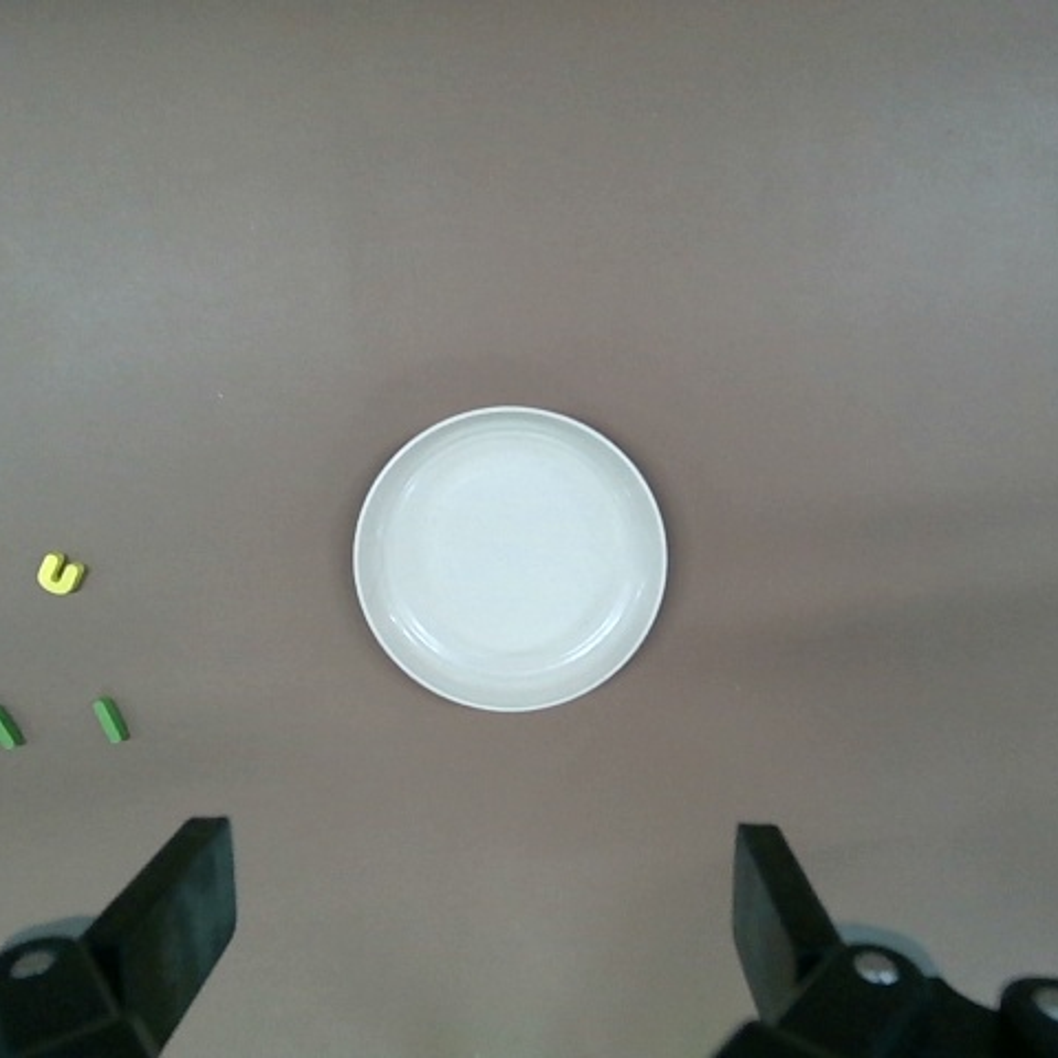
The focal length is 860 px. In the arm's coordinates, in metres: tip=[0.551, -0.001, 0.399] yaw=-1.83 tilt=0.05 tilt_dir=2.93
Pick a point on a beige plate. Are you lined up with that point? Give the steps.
Beige plate: pixel (510, 560)
Where the gripper would land: (523, 523)
Offset right in the image ≈ -0.009 m
Offset up in the image ≈ -0.025 m
Image right, in the arm's axes = (cos(yaw), sin(yaw)) = (cos(-1.83), sin(-1.83)) = (-0.256, -0.967)
Image up, in the arm's axes = (-sin(yaw), cos(yaw)) = (0.967, -0.256)
Move = offset right × image right + offset up × image up = -0.009 × (-0.256, -0.967) + (-0.025) × (0.967, -0.256) = (-0.022, 0.015) m
Goal = tip + move = (0.551, -0.001) + (-0.022, 0.015) = (0.529, 0.014) m
Length of the move = √((-0.022)² + 0.015²) = 0.027 m
Lined up (within 0.02 m)? 0.027 ≥ 0.02, so no
